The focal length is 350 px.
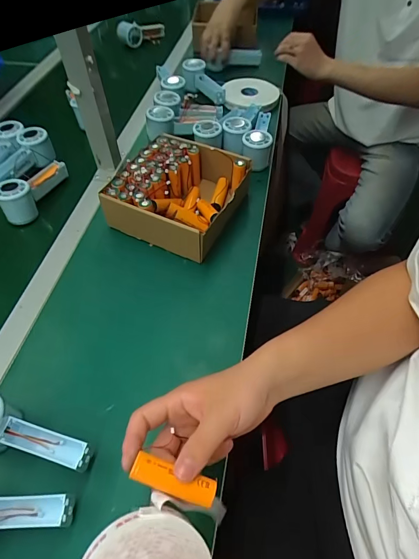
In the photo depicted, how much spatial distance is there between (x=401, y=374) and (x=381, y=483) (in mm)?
123

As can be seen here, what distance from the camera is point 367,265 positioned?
125.1 centimetres

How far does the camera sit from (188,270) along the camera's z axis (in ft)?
1.830

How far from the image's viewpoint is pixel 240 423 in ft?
1.053

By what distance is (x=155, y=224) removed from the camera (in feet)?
1.712

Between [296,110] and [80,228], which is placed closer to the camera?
[80,228]

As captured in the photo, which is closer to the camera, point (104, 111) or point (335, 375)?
point (335, 375)

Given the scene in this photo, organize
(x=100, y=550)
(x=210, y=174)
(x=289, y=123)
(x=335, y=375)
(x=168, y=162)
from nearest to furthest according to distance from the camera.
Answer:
(x=100, y=550), (x=335, y=375), (x=168, y=162), (x=210, y=174), (x=289, y=123)

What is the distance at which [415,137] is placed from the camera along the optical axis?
3.444 feet

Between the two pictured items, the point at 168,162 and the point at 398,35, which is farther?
the point at 398,35

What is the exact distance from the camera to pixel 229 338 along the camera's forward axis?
0.485 m

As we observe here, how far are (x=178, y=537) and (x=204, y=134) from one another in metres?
0.627

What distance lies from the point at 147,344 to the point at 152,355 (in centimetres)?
1.9

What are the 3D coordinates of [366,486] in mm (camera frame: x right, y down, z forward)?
(157, 207, 348)

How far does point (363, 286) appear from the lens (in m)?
0.425

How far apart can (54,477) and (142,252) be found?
1.091ft

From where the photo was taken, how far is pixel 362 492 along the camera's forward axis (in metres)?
0.349

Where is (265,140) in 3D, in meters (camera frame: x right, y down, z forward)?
(0.105, -0.262, 0.657)

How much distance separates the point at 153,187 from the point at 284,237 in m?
1.105

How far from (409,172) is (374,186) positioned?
0.418 ft

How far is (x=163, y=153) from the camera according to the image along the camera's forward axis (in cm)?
59.8

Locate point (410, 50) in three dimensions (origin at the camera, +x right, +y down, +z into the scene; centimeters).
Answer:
(53.9, -61.4, 93.1)

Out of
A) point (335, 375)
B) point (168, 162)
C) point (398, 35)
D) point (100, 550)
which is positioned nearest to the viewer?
point (100, 550)
